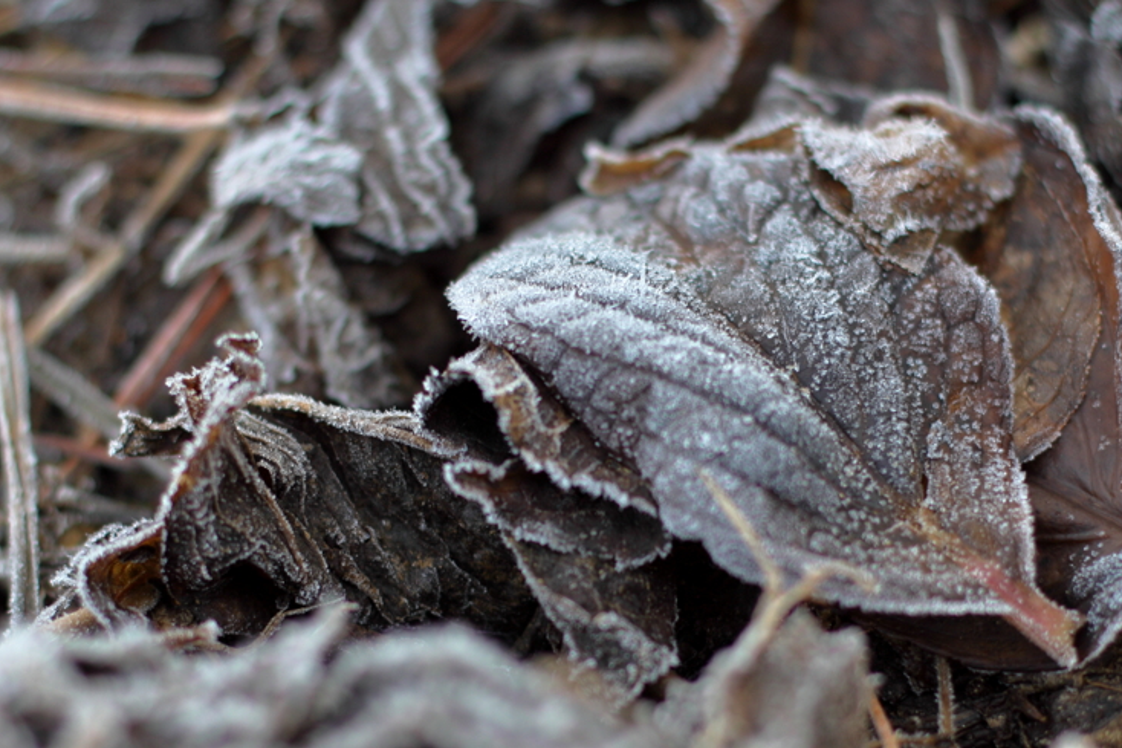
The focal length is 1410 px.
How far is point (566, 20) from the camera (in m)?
0.213
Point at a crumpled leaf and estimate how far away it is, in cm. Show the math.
Pixel: (783, 383)
Endpoints: (549, 222), (1075, 623)
Size in the image = √((1075 - 549)² + (623 - 222)²) = 661 px
Actual size ≈ 6.3 cm
Distance = focal length · actual size / size in the image = 1410 · 6.3 / 661 = 13.4 cm
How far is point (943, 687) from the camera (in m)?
0.135
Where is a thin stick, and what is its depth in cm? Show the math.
Pixel: (14, 455)
Endpoints: (2, 291), (28, 621)
Size in the image = √((28 - 2)² + (621 - 291)²) = 331 px
Actual size ≈ 3.9 cm
Distance = focal length · actual size / size in the image = 1410 · 3.9 / 331 = 16.6 cm
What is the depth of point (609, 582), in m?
0.132
